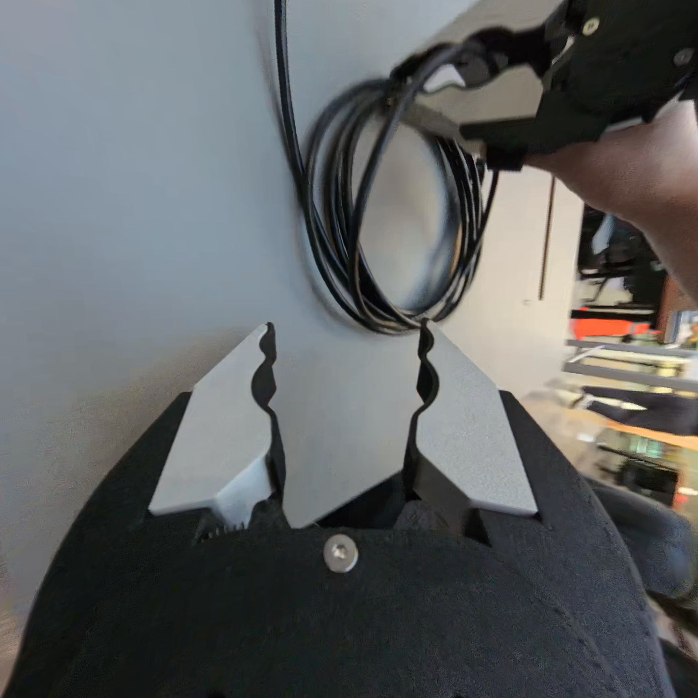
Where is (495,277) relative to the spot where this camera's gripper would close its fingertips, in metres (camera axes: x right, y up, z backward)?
(0.182, 0.074, -0.208)

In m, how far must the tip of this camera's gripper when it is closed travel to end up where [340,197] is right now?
0.10

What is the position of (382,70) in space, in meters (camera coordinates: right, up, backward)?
(0.024, 0.196, -0.206)

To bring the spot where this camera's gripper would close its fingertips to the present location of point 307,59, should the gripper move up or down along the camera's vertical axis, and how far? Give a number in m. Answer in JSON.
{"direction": "up", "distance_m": 0.154}

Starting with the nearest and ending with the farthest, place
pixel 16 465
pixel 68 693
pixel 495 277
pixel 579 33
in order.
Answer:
pixel 68 693 < pixel 16 465 < pixel 579 33 < pixel 495 277

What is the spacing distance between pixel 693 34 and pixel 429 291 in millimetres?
187

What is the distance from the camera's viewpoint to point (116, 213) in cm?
12.6

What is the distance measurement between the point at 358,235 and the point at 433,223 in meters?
0.12

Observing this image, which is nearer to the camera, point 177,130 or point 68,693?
point 68,693

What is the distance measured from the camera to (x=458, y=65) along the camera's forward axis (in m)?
0.19

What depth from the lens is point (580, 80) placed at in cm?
14.3

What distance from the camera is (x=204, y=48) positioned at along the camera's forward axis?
0.451 feet

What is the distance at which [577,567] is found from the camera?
0.05 metres

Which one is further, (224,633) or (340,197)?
(340,197)

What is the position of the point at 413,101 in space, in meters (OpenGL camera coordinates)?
(0.042, 0.160, -0.189)

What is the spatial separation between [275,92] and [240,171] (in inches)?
1.96

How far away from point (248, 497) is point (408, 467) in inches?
1.66

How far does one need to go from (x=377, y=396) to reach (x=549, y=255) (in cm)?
41.8

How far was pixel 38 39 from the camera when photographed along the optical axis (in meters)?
0.10

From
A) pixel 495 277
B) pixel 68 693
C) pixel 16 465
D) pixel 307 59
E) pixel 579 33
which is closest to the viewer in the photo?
pixel 68 693

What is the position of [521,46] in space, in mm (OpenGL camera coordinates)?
(98, 171, -165)

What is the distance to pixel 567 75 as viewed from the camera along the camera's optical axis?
149mm

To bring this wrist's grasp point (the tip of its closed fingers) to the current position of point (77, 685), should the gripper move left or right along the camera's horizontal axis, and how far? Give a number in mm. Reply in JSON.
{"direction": "left", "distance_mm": 35}

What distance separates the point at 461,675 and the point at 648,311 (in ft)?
6.24

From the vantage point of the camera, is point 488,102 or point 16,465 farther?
point 488,102

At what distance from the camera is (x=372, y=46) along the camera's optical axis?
0.646ft

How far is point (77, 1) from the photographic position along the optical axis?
0.360 ft
